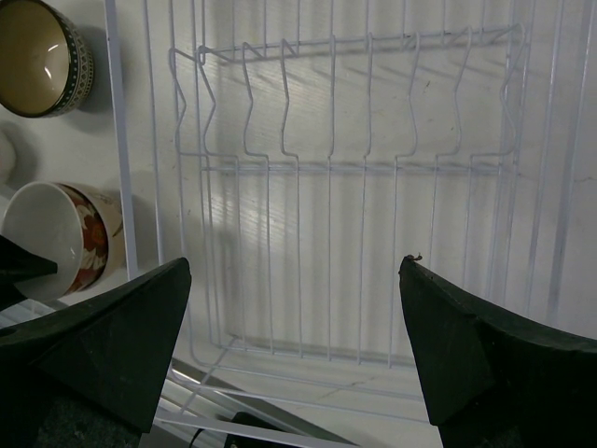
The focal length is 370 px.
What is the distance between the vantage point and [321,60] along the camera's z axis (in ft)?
1.115

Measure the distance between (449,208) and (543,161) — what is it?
0.084 metres

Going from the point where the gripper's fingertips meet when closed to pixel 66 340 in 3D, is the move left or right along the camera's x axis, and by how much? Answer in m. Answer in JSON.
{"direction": "left", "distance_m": 0.044}

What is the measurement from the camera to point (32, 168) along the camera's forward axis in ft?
1.468

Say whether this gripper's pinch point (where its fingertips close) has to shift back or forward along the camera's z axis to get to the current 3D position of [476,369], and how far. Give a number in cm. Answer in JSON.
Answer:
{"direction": "back", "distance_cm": 6.8}

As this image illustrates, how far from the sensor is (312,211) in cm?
36.6

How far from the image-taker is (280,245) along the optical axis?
0.381 metres

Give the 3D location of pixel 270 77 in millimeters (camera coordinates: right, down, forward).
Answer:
(-34, -140, 354)

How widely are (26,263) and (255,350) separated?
24.1 cm

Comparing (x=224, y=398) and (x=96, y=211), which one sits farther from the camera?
(x=224, y=398)

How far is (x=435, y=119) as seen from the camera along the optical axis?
324 millimetres

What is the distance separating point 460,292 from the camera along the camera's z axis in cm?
10.7

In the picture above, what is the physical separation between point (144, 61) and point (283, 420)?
42.5cm

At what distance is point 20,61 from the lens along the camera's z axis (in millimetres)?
384

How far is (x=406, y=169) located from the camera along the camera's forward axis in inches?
13.30

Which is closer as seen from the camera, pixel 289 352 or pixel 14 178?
pixel 289 352

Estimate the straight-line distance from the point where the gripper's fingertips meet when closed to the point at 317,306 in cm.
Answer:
24.4

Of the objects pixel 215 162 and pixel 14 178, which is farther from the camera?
pixel 14 178

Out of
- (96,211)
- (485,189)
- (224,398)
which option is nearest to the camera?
(485,189)

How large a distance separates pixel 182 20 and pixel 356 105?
19.8cm

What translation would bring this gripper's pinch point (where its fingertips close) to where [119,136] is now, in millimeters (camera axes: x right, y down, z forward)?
(-140, -85, 135)

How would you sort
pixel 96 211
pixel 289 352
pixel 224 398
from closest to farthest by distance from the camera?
pixel 96 211 → pixel 289 352 → pixel 224 398

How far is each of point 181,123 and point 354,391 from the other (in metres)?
0.338

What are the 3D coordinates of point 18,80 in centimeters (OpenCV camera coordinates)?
(-30.5, -15.0, 38.4)

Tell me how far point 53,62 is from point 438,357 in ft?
1.583

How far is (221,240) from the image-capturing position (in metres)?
0.398

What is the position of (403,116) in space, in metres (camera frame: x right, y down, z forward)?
(0.088, -0.096, 0.330)
